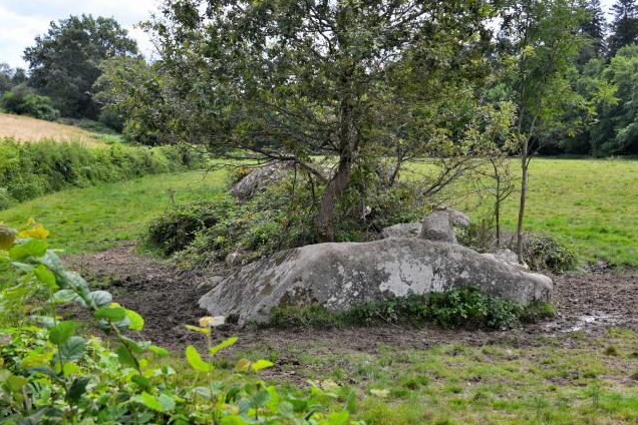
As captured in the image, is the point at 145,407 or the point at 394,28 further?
the point at 394,28

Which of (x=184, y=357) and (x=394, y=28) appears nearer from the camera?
(x=184, y=357)

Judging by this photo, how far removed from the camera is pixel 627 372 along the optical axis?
5717mm

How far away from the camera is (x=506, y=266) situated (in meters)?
8.11

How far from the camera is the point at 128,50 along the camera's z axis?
56497mm

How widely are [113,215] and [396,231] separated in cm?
1257

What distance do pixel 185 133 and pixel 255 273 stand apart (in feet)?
8.02

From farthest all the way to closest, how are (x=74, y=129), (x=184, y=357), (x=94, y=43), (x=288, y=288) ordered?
(x=94, y=43) > (x=74, y=129) > (x=288, y=288) > (x=184, y=357)

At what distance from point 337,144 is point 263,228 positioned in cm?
250

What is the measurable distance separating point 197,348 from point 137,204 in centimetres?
1591

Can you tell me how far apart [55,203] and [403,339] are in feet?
58.4

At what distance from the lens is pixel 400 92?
25.8 ft

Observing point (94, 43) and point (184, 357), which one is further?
point (94, 43)

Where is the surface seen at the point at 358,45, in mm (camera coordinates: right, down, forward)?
(501, -2105, 6569)

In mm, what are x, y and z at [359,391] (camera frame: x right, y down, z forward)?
(406, 1785, 5150)

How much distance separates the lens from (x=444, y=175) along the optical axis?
36.6 ft

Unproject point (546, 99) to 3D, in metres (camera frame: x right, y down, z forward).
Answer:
(4.42, -2.19, 10.04)

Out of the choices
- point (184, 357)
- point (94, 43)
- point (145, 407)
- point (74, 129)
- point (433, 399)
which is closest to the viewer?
point (145, 407)

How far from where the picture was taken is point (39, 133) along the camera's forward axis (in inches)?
1344

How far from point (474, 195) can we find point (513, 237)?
241 inches

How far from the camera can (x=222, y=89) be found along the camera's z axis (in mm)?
7301

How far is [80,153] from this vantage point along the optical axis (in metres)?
26.9

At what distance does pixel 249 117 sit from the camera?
803 centimetres
